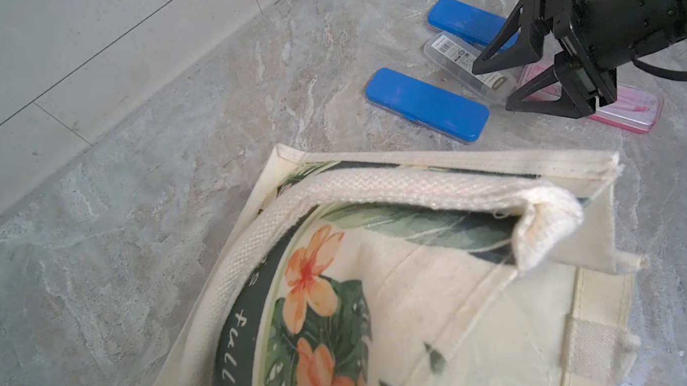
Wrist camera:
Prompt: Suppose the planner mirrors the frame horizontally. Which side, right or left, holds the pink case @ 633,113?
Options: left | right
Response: left

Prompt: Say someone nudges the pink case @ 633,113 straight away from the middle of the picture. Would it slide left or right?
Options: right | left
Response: right

